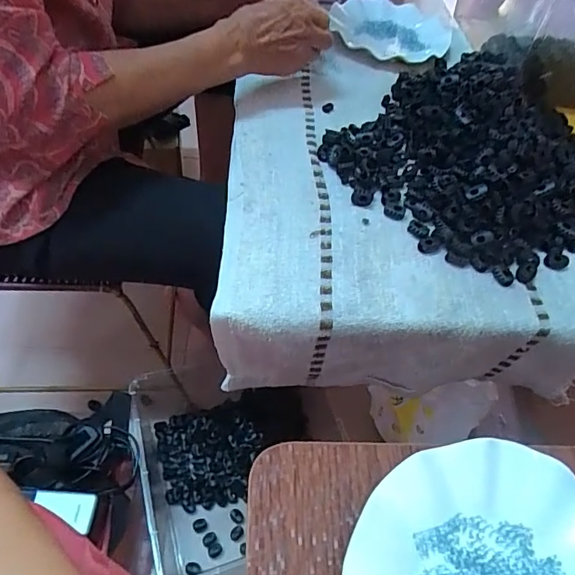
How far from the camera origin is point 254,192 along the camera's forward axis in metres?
0.491

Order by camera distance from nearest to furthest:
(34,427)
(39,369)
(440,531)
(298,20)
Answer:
(440,531), (298,20), (34,427), (39,369)

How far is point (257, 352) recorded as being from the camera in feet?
1.469

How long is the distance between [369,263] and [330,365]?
10.6 cm

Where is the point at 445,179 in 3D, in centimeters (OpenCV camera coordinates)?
(16.7, -11.4, 50.4)

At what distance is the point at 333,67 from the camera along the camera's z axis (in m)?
0.645

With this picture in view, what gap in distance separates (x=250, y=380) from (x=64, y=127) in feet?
0.993

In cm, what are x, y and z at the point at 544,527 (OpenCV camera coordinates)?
(15.5, 14.6, 28.4)

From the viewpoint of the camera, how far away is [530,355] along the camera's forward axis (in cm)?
46.0

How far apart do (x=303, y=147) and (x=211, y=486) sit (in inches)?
21.10

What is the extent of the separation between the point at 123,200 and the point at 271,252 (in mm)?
190

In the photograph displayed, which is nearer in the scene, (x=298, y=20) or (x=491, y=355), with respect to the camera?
(x=491, y=355)

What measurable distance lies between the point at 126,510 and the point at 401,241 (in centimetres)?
48.6

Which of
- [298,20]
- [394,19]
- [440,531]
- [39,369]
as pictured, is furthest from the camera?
[39,369]

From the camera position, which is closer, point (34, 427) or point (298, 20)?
point (298, 20)

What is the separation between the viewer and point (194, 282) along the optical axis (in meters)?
0.560

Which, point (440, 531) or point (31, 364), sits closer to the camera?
point (440, 531)

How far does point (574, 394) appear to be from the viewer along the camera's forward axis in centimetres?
50.6

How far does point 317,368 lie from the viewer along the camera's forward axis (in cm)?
47.4

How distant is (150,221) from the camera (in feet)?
1.734

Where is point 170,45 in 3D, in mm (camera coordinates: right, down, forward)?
(-115, -237, 479)

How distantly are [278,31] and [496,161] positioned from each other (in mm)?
265

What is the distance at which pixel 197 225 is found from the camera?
0.527m
